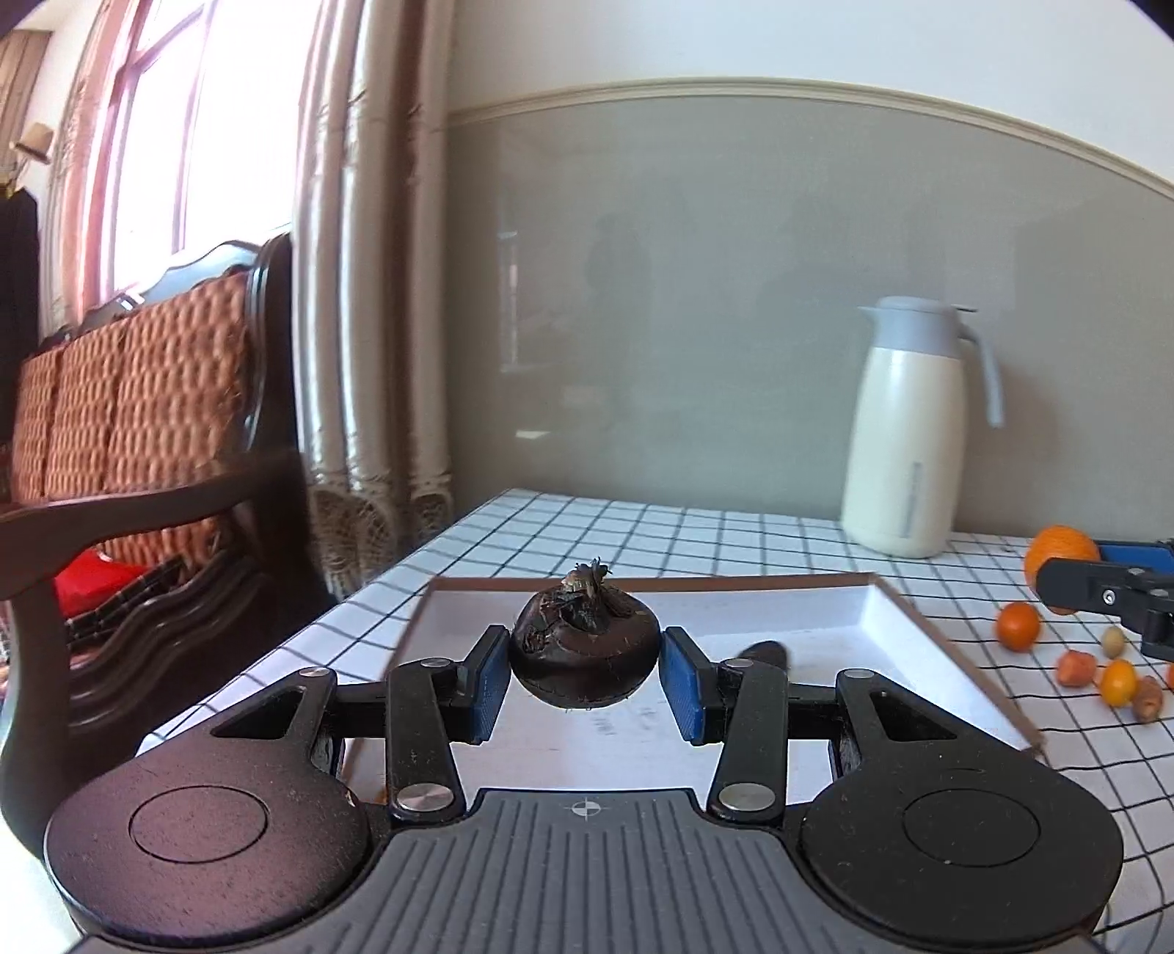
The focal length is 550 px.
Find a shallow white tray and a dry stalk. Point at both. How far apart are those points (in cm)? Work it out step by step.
Shallow white tray: pixel (874, 617), depth ~ 37.6 cm
Dry stalk: pixel (588, 590), depth ~ 14.8 cm
Offset in the image plane ~ 22.9 cm
Depth offset = 37.6 - 14.8 = 22.8 cm
Total distance = sqrt(offset in the image plane**2 + depth offset**2) = sqrt(22.9**2 + 22.8**2) = 32.3 cm
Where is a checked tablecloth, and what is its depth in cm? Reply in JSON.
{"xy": [588, 529], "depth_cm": 61.4}
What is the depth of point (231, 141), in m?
0.90
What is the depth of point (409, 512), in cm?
72.8
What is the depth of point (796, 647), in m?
0.37
